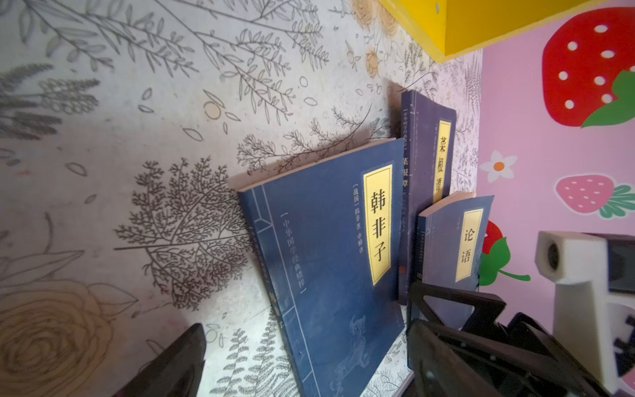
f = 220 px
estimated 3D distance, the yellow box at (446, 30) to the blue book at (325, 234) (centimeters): 28.3
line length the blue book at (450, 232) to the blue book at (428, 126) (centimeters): 11.3
